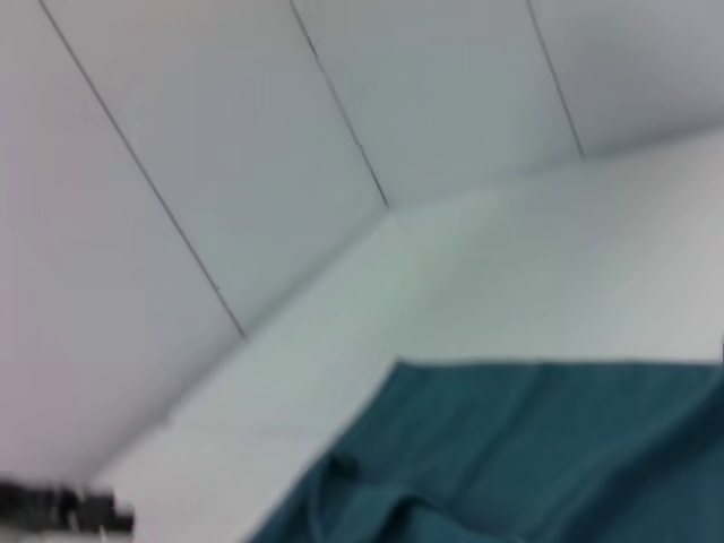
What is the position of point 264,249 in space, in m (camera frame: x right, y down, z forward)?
(-0.176, -0.044, 1.159)

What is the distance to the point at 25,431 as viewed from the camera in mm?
919

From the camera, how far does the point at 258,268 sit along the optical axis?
45.41 inches

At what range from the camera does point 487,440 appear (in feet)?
1.83

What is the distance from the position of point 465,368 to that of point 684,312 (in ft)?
0.69

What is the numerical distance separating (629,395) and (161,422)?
0.74 metres

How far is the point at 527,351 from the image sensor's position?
675mm

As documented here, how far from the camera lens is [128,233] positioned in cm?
101.5

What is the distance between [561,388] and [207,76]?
0.78 metres

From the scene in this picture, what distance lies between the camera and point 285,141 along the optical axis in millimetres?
1183

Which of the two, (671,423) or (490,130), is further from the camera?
(490,130)

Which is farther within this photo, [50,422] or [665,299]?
[50,422]

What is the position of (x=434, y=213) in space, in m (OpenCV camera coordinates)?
(0.123, -0.114, 1.260)

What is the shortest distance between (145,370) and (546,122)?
27.97 inches

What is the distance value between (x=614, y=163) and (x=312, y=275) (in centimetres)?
53.1

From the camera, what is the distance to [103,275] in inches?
39.12

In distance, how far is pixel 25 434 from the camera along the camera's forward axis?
91.9 centimetres

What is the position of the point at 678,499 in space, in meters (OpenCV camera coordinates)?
(0.183, 0.132, 0.409)

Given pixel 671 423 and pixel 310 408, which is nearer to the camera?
pixel 671 423

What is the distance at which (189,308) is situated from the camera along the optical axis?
1082 mm

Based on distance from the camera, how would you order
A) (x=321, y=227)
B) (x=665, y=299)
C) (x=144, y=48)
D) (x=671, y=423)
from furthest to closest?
1. (x=321, y=227)
2. (x=144, y=48)
3. (x=665, y=299)
4. (x=671, y=423)

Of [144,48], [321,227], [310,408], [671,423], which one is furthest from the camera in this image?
[321,227]

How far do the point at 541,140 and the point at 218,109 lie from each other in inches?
20.12
